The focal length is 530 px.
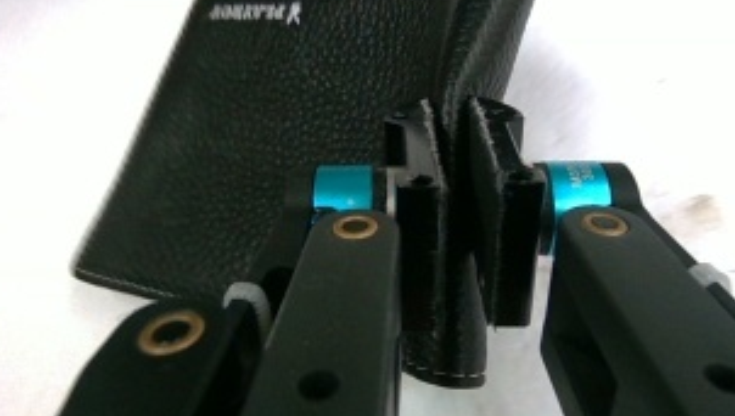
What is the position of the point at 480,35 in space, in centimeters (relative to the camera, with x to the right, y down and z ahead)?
(2.3, -3.5, 10.5)

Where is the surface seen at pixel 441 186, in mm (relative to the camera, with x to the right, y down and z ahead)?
(12, -4, 86)

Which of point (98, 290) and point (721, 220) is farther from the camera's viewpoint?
point (98, 290)

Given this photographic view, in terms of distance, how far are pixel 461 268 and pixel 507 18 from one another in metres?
0.053

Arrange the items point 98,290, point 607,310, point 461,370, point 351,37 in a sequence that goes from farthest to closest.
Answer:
point 98,290
point 351,37
point 461,370
point 607,310

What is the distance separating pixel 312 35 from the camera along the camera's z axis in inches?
5.29

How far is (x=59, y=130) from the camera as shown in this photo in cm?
17.9

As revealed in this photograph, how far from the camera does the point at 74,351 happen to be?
0.479 feet

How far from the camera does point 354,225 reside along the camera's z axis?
7.7 centimetres

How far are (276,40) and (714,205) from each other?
0.118m

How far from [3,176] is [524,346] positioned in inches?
6.56

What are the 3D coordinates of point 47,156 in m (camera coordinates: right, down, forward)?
(-0.102, -0.017, 0.175)

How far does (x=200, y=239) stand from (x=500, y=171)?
0.075m

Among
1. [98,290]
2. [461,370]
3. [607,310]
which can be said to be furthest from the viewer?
[98,290]

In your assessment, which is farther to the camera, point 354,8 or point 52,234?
point 52,234

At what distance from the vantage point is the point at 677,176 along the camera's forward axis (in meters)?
0.126

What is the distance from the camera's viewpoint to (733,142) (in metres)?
0.126

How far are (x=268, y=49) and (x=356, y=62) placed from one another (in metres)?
0.028

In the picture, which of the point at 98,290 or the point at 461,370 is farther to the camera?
the point at 98,290

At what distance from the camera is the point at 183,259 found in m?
0.128

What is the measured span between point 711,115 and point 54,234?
7.36 inches

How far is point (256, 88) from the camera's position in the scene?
0.447 ft

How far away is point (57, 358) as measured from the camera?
0.478 ft
